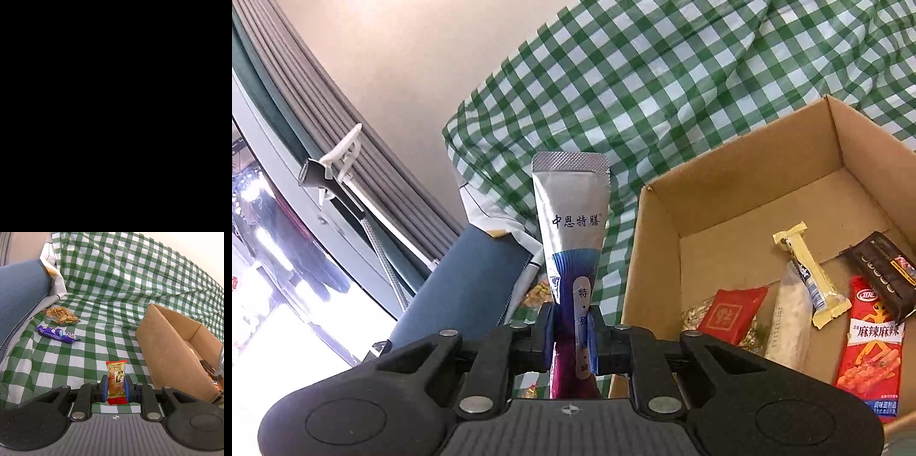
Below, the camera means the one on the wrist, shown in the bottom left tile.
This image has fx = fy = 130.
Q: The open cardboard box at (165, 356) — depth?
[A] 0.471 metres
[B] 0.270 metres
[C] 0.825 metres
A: [B] 0.270 metres
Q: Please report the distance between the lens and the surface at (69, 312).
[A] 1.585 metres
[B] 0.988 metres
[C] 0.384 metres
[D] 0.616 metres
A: [C] 0.384 metres
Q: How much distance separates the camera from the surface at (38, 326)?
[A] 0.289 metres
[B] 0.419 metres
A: [A] 0.289 metres
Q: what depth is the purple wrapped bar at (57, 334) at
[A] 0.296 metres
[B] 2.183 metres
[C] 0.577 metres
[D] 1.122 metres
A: [A] 0.296 metres
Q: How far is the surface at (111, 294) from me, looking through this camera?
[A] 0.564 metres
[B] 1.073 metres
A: [A] 0.564 metres
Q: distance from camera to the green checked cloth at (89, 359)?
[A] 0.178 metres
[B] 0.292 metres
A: [B] 0.292 metres
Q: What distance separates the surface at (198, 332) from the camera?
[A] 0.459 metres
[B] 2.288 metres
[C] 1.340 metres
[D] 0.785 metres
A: [A] 0.459 metres
